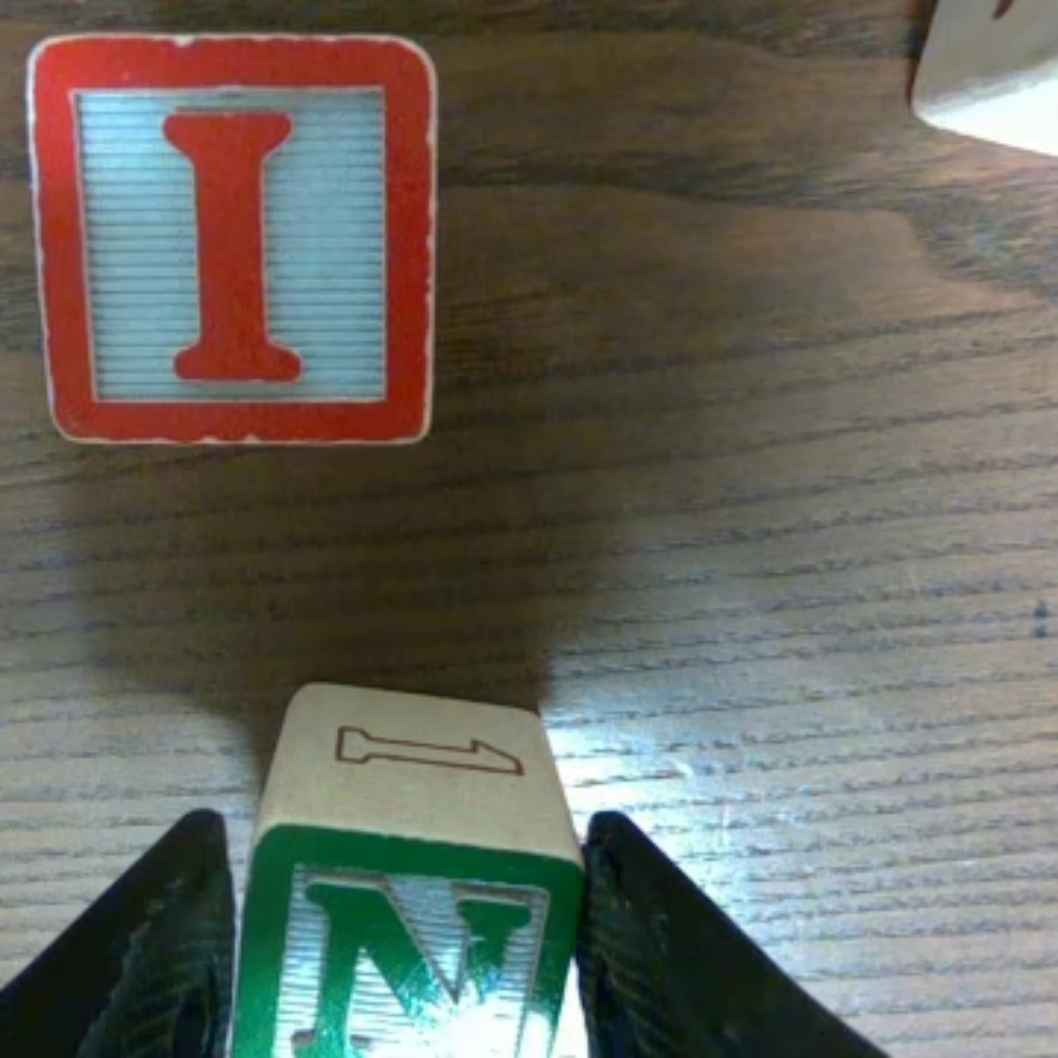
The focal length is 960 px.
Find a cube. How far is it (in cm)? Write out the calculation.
Pixel: (418, 865)
Endpoints: (249, 867), (576, 905)
Apparent span = sqrt((576 - 249)**2 + (905 - 867)**2) = 329 px
True span ~ 2.9 cm
Distance = focal length * true span / apparent span = 960 * 2.9 / 329 = 8.5 cm
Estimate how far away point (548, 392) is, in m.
0.103
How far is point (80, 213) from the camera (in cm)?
7.0
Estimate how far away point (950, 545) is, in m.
0.107
